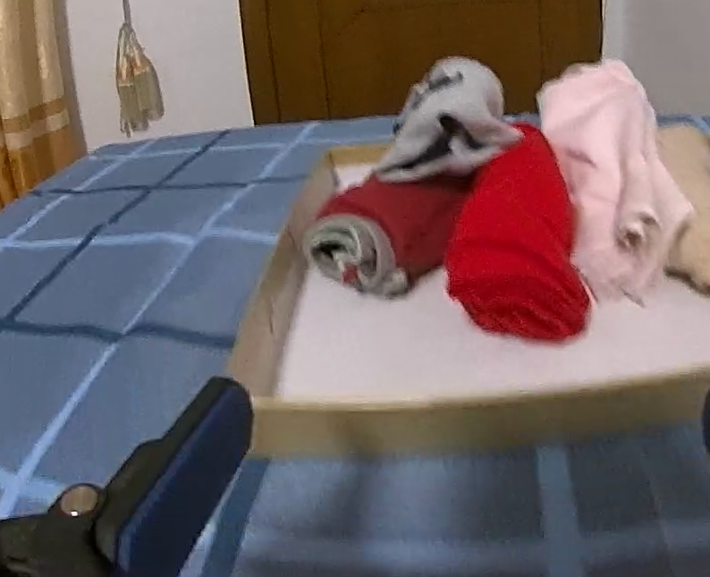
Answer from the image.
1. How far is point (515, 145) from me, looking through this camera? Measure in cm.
26.8 cm.
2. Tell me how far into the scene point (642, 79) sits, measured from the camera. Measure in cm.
118.4 cm.
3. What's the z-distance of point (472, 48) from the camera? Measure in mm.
1214 mm.
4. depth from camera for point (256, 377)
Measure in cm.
21.8 cm.
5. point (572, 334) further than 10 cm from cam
Yes.
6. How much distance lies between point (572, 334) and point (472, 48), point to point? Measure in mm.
1172 mm.
